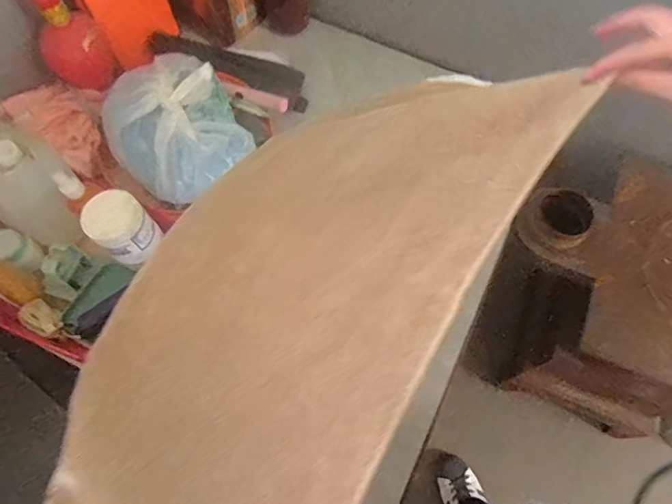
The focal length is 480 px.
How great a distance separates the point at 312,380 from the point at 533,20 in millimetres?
745

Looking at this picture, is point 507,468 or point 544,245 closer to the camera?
point 544,245

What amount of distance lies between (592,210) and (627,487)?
30.91 inches

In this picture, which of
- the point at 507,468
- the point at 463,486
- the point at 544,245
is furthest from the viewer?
the point at 507,468

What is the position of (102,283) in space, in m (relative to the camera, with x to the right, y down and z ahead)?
(-0.370, 0.050, 0.768)

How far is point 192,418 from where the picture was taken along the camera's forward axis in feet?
1.375

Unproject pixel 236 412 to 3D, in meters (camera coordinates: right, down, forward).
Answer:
(-0.085, 0.137, 0.414)

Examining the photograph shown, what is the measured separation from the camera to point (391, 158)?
1.552 ft

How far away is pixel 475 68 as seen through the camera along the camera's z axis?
947 mm

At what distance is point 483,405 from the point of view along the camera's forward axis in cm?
127.1

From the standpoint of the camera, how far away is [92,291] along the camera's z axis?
0.756 meters

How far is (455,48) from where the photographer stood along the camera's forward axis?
0.936 m

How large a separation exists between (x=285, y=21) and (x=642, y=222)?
766 mm

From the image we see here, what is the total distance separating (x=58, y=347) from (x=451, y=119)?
2.018 ft

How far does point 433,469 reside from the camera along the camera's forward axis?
113.4cm

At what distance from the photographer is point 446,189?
45.8 centimetres

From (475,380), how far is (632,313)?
0.575 m

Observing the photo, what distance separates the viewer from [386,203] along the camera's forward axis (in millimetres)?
458

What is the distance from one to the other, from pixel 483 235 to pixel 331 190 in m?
0.150

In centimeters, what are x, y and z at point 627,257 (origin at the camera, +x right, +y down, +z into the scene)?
(48.6, 0.9, 80.9)

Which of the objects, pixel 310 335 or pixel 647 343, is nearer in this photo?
pixel 310 335

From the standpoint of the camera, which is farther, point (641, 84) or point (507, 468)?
point (507, 468)

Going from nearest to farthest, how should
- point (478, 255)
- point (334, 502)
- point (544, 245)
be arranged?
point (334, 502) < point (478, 255) < point (544, 245)
